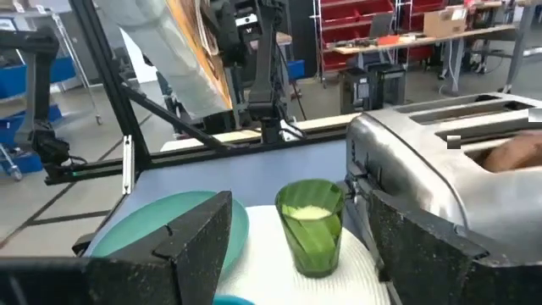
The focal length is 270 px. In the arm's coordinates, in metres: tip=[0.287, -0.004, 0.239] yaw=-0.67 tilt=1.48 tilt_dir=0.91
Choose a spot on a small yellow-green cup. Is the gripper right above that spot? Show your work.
Small yellow-green cup: pixel (312, 224)
Spot straight below the gripper: below the image
Offset right in the image ≈ 0.012 m
Offset up in the image ≈ 0.155 m
Image right, in the arm's axes = (cos(yaw), sin(yaw)) = (cos(-0.67), sin(-0.67)) = (0.784, -0.621)
Image up, in the arm's axes = (-sin(yaw), cos(yaw)) = (0.621, 0.784)
Move = offset right * image right + offset up * image up = 0.012 * (0.784, -0.621) + 0.155 * (0.621, 0.784) = (0.106, 0.114) m
Goal = tip + move = (0.287, -0.004) + (0.106, 0.114) = (0.393, 0.110) m
Length of the move = sqrt(0.106^2 + 0.114^2) = 0.156 m
Lined up (within 0.02 m)? 0.156 >= 0.02, so no
